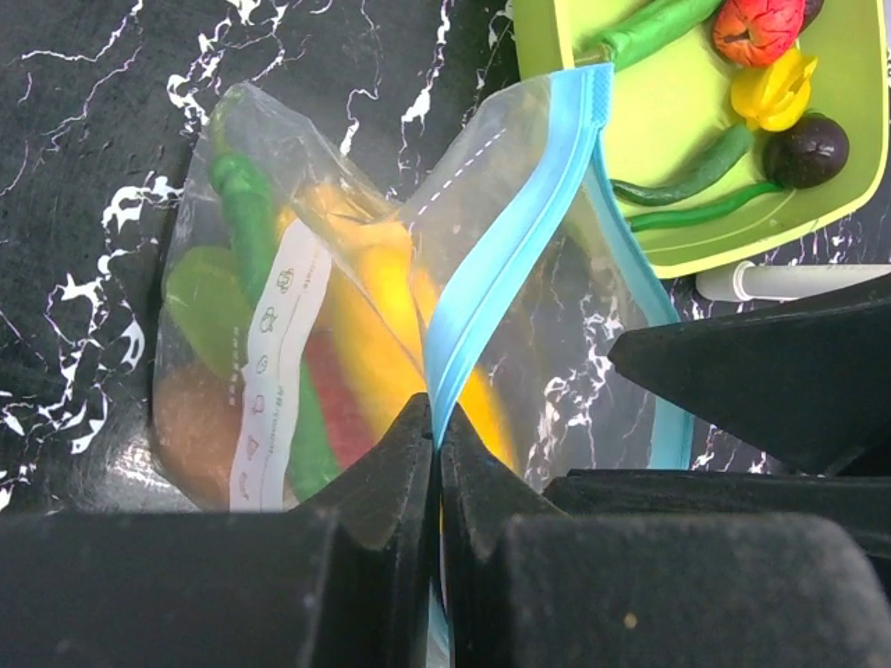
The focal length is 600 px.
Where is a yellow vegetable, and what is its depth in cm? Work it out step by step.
Location: (769, 89)
Endpoints: (737, 110), (809, 80)
Size in pixels = √((809 − 737)² + (110 − 80)²) = 78 px
True size ≈ 6.5 cm
Depth = focal length × true size ÷ size in pixels = 600 × 6.5 ÷ 78 = 50.0 cm
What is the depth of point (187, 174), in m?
0.34
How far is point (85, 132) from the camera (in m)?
0.32
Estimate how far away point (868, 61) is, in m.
0.52
